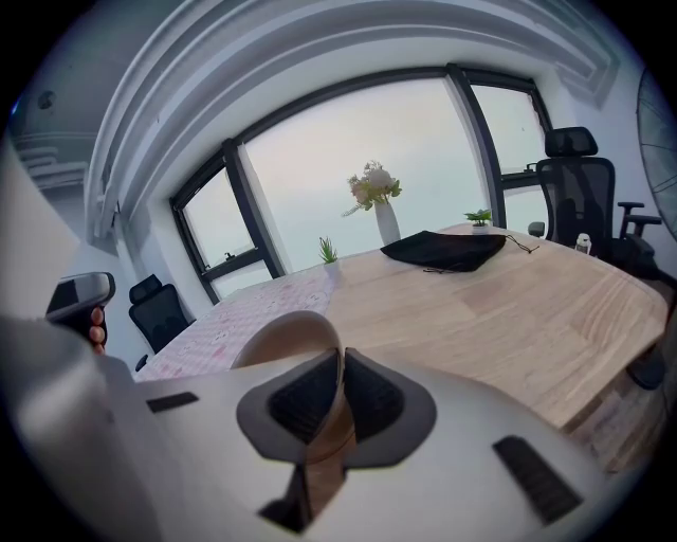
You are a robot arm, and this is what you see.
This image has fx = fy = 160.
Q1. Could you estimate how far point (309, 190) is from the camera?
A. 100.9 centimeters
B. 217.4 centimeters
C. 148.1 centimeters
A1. A

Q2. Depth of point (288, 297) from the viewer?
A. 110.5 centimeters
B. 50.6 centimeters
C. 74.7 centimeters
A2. B

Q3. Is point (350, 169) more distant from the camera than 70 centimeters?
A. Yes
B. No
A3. A

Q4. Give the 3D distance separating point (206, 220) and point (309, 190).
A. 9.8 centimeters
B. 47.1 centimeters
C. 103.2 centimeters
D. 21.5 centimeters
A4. C

